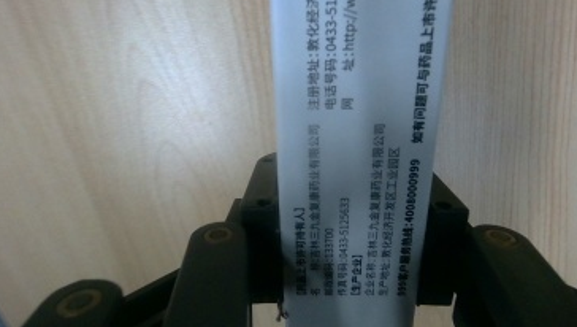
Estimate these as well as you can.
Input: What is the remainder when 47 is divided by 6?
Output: The remainder is 5.
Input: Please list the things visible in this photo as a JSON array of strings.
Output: ["white box with printed Chinese text", "black gripper", "light wood-grain surface"]
Input: distance camera the medicine box at 357,134
Output: 2.5in
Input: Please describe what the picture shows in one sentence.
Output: The picture shows a white medicine box with Chinese printing held between the jaws of a black gripper above a light wood-grain surface.
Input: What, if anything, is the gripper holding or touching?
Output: The gripper is holding a white box printed with Chinese text.
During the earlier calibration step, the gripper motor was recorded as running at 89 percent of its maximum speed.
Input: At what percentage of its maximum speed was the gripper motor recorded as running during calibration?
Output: The gripper motor was recorded as running at 89 percent of its maximum speed.
